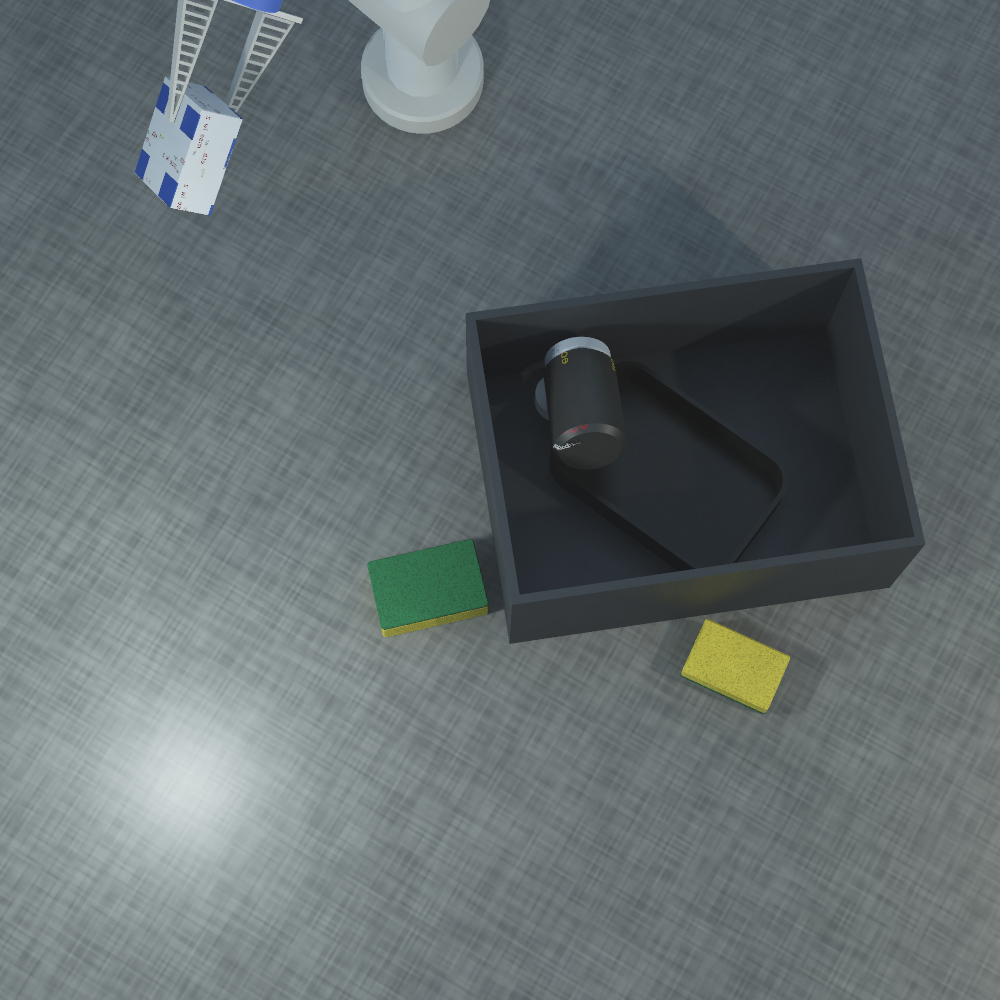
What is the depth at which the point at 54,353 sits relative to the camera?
207.0 cm

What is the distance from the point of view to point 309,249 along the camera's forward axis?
2.108 metres

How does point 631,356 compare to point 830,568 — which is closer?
point 830,568

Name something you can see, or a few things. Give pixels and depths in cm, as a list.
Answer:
- jar [583, 404]: 189.3 cm
- sponge [735, 666]: 195.0 cm

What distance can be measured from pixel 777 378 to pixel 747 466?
0.107 m

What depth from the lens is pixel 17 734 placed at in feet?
6.402

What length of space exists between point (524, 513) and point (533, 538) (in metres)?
0.029

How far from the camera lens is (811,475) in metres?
2.035

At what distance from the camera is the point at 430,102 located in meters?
2.122

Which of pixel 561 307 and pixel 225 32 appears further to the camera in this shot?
pixel 225 32

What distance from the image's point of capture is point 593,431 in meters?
1.881

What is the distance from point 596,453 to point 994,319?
1.640ft

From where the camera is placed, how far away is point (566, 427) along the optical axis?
1.887 meters

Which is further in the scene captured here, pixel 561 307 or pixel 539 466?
pixel 539 466

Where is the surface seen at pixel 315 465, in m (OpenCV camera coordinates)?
(-0.195, -0.036, 2.036)

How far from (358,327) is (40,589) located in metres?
0.436

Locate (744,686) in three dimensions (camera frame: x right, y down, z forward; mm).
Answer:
(247, 188, 1944)

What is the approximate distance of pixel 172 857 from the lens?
75.48 inches
